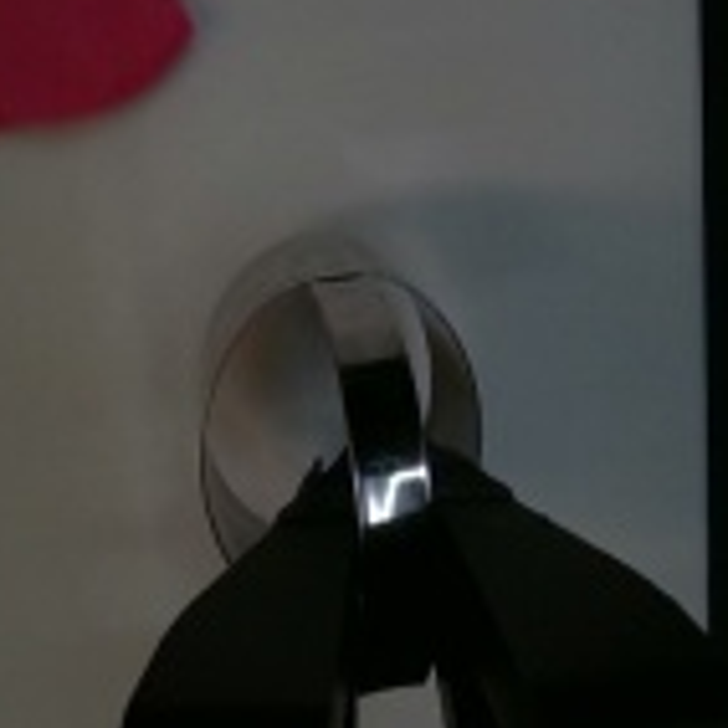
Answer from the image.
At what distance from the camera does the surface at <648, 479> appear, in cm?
23.1 cm
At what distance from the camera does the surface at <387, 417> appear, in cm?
10.7 cm
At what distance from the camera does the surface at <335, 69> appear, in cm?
20.6 cm
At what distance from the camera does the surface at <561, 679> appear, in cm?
7.5 cm
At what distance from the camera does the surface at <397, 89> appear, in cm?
20.9 cm
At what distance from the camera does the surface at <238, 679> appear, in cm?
7.7 cm
